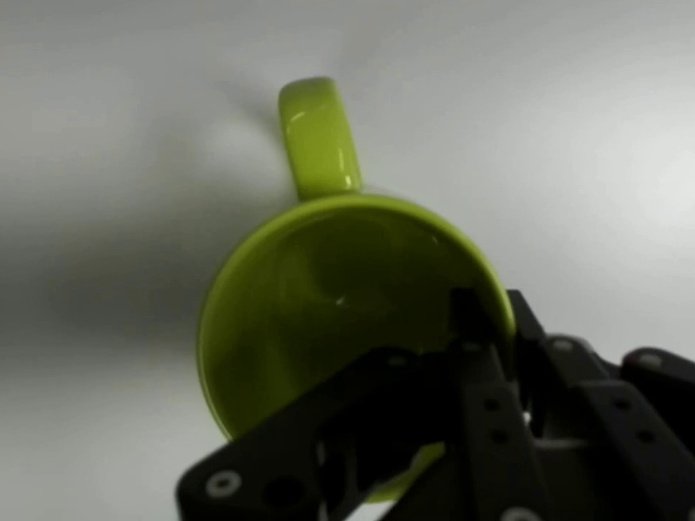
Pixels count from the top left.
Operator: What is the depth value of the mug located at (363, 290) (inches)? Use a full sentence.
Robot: The camera sees the mug located at (363, 290) at a depth of 8.2 inches.
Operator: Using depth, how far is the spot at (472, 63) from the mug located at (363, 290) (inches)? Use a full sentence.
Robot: distance from the spot at (472, 63) to the mug located at (363, 290) is roughly 4.1 inches
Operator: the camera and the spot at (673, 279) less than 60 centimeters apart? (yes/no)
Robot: Yes
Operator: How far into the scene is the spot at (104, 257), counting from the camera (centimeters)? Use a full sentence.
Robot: The range from the camera to the spot at (104, 257) is 23.6 centimeters.
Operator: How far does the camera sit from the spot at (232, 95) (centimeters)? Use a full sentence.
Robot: The distance between the lens and the spot at (232, 95) is 22.2 centimeters.
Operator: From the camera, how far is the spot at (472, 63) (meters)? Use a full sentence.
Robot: The estimated depth of the spot at (472, 63) from the camera is 0.215 meters.
